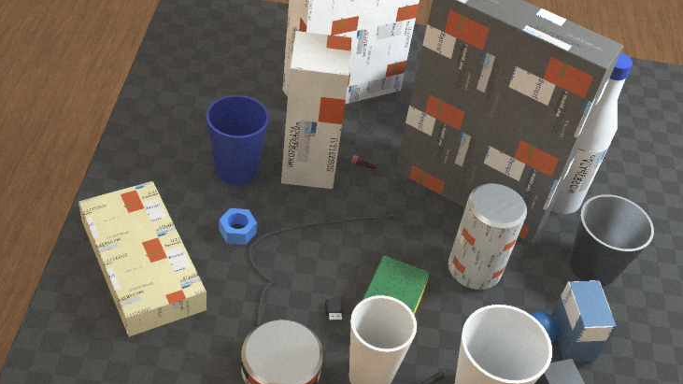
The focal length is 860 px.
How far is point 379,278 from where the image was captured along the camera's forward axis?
962mm

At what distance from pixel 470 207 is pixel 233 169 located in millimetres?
303

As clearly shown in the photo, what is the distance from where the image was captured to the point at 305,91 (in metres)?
0.977

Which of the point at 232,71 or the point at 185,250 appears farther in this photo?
the point at 232,71

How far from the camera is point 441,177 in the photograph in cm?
108.8

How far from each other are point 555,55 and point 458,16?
11.4cm

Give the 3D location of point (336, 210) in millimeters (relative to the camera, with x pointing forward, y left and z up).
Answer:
(1073, 6, -23)

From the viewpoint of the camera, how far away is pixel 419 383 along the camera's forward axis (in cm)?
91.9

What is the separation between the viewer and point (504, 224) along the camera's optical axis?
92.4 centimetres

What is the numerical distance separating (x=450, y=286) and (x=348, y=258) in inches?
4.99

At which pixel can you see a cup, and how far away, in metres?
(613, 230), 1.047 metres

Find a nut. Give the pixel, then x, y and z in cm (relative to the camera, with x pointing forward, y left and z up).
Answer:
(237,219), at (103.5, 12.5, -3.3)

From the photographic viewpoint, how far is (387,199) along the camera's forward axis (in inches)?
43.10

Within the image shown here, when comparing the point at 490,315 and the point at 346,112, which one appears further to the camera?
the point at 346,112

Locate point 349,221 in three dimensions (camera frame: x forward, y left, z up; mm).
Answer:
(1063, -10, -37)

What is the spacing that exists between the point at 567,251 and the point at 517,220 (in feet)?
0.564

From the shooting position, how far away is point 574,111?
0.915 m

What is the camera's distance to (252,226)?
101.5 centimetres

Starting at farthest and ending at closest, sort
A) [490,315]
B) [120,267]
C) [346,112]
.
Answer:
[346,112] → [120,267] → [490,315]
